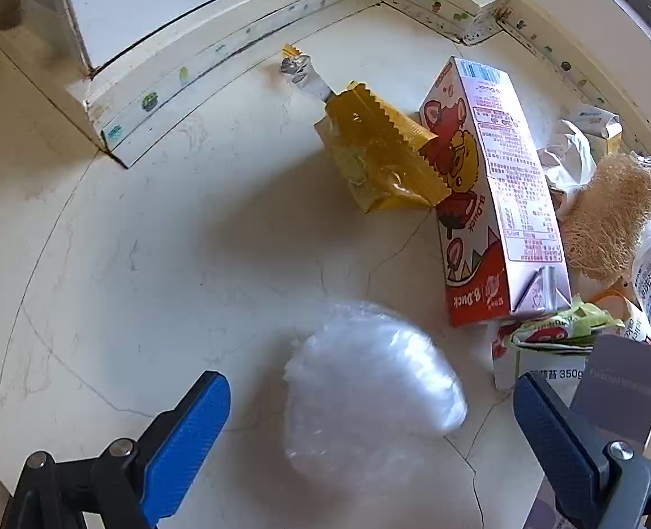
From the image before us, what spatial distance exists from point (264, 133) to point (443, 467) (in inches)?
7.57

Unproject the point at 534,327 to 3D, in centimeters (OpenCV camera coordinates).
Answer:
(8.3, 2.5, 12.0)

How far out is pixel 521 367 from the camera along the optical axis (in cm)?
15.0

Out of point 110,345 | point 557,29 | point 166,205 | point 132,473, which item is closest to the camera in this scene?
point 132,473

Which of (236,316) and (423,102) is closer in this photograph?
(236,316)

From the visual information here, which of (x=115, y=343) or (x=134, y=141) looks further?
(x=134, y=141)

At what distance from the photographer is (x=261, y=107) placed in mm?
177

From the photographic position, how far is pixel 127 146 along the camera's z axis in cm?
15.4

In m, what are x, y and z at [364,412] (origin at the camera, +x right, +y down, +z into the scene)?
(0.013, 0.053, 0.117)

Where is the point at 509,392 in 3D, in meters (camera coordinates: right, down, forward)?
(0.098, 0.069, 0.160)

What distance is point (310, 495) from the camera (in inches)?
5.09

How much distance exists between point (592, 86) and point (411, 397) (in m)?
0.374

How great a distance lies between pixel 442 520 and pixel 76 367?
0.191 m

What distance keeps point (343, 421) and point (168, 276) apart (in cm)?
9.6

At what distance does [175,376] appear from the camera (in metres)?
0.134

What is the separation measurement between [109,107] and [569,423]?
214mm

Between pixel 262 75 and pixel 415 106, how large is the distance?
0.096m

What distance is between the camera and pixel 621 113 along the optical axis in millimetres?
249

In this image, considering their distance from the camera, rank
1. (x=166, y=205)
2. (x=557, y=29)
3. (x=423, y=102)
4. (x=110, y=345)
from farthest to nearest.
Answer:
(x=557, y=29) > (x=423, y=102) > (x=166, y=205) > (x=110, y=345)

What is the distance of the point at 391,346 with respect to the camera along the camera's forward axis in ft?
0.391

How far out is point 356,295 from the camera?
0.159 m

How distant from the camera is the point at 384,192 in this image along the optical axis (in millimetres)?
130

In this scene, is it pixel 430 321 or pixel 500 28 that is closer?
pixel 430 321
